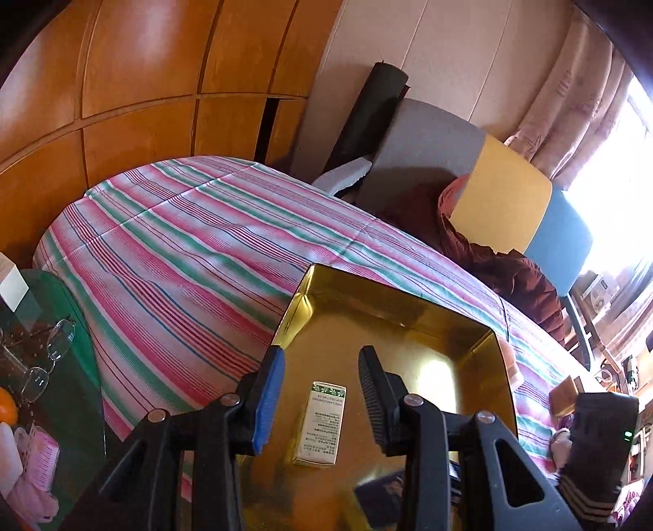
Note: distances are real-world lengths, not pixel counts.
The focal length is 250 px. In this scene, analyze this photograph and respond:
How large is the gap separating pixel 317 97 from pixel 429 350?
1346mm

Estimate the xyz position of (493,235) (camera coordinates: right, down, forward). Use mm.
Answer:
(710, -204, 843)

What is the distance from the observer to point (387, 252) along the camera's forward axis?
44.3cm

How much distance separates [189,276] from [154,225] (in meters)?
0.142

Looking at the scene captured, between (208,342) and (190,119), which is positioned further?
(190,119)

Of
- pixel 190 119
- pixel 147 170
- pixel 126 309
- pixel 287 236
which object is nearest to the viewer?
pixel 126 309

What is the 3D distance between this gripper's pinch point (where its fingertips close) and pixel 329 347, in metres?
0.148

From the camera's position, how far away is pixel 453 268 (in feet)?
1.554

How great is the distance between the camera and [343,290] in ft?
1.033

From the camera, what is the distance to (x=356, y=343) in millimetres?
285

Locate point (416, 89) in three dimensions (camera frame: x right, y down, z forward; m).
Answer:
(0.456, -0.938, 0.867)

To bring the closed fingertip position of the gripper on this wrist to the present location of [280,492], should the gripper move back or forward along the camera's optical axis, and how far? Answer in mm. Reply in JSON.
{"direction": "forward", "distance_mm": 24}

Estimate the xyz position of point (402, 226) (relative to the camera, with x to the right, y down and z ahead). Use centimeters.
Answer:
(26.6, -19.0, 77.1)

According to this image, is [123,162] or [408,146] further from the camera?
[408,146]

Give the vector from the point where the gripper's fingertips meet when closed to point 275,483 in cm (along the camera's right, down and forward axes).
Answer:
(-3.8, 13.1, 2.8)

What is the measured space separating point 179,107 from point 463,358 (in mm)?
898

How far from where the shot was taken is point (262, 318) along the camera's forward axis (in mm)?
278

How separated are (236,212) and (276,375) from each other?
37.7 cm

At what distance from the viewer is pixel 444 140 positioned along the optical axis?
0.787 meters

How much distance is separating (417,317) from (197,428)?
0.982 feet

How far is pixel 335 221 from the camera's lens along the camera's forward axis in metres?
0.469

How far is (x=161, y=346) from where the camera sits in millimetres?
213

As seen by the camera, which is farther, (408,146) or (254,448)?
(408,146)

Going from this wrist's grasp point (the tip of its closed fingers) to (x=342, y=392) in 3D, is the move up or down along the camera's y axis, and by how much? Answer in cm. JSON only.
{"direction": "down", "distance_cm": 5.8}

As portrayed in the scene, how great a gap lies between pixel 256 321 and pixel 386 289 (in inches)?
6.25

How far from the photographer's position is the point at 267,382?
0.089 m

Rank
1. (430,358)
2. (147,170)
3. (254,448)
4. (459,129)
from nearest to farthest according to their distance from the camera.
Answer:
(254,448) < (430,358) < (147,170) < (459,129)
